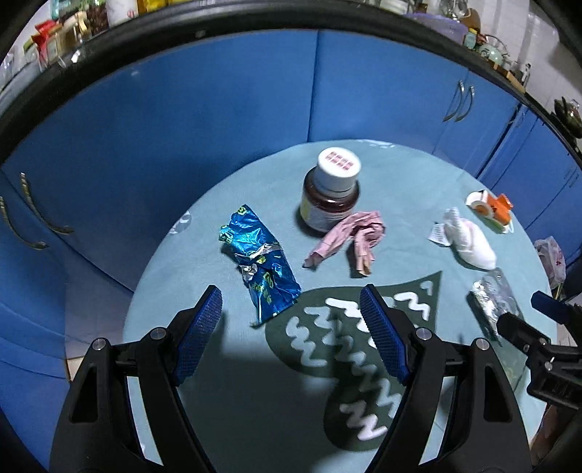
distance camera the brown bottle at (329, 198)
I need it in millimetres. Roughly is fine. 155 mm
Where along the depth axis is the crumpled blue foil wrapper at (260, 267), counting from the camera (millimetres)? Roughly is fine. 153 mm
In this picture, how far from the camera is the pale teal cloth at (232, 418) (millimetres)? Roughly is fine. 113 mm
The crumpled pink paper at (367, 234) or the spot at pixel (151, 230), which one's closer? the crumpled pink paper at (367, 234)
